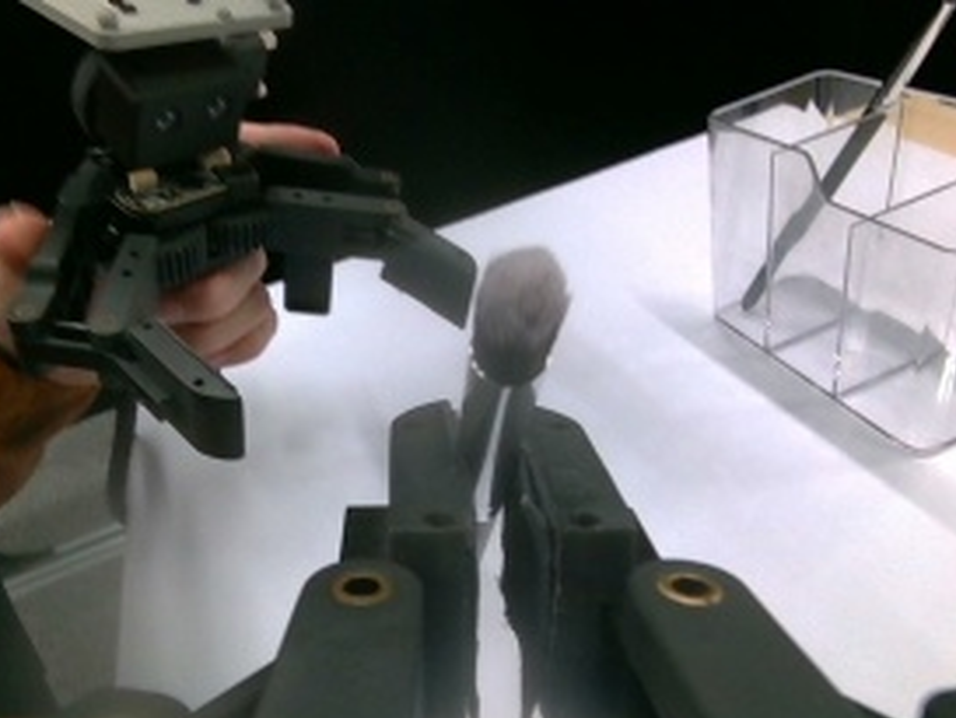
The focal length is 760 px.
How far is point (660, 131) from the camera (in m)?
0.845
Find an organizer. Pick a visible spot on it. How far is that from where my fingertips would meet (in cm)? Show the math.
Where the fingertips would meet: at (472, 463), depth: about 11.2 cm
Organizer: at (936, 316), depth: about 24.3 cm
Forward = object depth - fingertip depth = 24.3 - 11.2 = 13.1 cm
Right of the fingertips: about 16.0 cm
Down from the fingertips: about -3.9 cm
Straight-line distance = sqrt(forward^2 + right^2 + down^2) = sqrt(13.1^2 + 16.0^2 + (-3.9)^2) = 21.0 cm
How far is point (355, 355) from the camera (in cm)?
43.2
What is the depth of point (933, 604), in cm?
23.3
